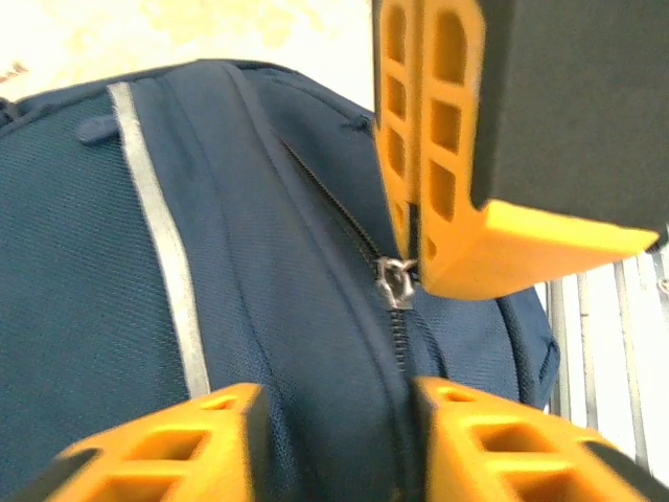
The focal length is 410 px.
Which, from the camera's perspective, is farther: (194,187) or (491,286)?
(194,187)

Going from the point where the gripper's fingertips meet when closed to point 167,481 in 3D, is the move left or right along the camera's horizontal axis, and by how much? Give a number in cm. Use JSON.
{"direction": "left", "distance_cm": 2.4}

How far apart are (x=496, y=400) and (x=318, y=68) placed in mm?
349

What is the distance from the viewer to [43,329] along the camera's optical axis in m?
0.152

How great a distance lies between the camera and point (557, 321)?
27.9cm

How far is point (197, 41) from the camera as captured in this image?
1.206 feet

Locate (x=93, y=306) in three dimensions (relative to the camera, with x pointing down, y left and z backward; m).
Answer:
(0.022, 0.091, -0.155)

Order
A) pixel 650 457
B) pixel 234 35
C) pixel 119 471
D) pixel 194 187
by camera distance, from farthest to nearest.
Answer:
1. pixel 234 35
2. pixel 650 457
3. pixel 194 187
4. pixel 119 471

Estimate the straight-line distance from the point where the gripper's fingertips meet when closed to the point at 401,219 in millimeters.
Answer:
45

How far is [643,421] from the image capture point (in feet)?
0.834

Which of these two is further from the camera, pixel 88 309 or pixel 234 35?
pixel 234 35

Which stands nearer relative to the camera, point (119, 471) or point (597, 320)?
point (119, 471)

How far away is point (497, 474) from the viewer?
0.185 feet

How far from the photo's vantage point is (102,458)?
6.2 centimetres

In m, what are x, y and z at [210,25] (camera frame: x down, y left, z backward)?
(-0.208, 0.112, -0.378)

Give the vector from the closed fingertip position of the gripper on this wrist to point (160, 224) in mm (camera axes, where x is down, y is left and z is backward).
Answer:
(-44, 67, -65)

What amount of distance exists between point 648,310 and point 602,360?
5.8 centimetres

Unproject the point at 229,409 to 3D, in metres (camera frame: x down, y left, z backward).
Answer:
(0.030, 0.019, -0.077)

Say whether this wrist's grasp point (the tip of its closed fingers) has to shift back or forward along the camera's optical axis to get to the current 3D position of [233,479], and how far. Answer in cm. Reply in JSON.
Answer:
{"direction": "back", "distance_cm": 2.5}

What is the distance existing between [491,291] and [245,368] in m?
0.069

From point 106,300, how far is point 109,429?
48 millimetres

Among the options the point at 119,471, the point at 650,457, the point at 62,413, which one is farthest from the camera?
the point at 650,457

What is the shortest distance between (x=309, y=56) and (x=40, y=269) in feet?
0.965

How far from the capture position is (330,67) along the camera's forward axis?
14.49 inches

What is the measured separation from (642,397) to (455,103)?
0.295m

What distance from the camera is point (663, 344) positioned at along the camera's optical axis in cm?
27.9

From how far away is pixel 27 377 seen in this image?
5.54 inches
